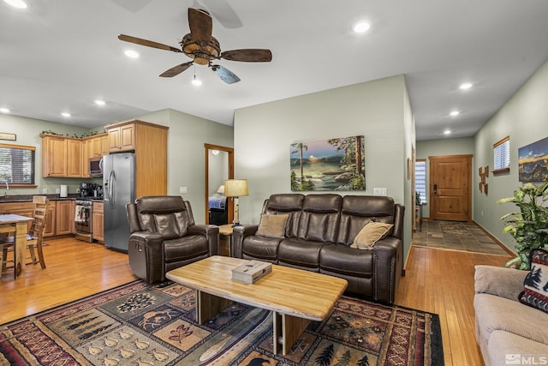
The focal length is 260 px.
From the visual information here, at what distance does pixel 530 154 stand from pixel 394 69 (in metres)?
2.13

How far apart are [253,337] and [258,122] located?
3.59 metres

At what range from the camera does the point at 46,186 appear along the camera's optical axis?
19.3 ft

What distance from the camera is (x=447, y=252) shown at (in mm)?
4523

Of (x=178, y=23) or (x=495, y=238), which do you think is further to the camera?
(x=495, y=238)

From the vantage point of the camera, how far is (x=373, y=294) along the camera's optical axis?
2.60m

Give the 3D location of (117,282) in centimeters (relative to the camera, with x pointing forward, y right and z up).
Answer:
(314, -191, -122)

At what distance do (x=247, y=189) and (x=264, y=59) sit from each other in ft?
8.29

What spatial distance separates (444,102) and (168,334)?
535 cm

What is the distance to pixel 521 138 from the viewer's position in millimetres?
3836

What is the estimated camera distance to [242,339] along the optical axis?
1.99 meters

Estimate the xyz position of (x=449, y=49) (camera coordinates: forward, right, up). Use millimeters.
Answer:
(2793, 1915, 1454)

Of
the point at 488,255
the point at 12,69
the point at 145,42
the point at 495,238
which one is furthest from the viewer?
the point at 495,238

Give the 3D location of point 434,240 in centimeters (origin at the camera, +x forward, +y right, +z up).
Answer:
(543, 340, -121)

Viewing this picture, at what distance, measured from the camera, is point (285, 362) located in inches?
68.2

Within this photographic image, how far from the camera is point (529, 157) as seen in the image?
3.40m

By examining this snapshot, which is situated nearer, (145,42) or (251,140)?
(145,42)

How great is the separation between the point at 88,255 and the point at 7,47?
317 cm

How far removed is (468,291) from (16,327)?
436 centimetres

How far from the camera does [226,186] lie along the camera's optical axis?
164 inches

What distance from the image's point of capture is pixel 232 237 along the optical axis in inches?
143

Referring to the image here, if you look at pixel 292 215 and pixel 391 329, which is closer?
pixel 391 329

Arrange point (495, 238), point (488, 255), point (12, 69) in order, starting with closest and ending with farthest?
point (12, 69) < point (488, 255) < point (495, 238)
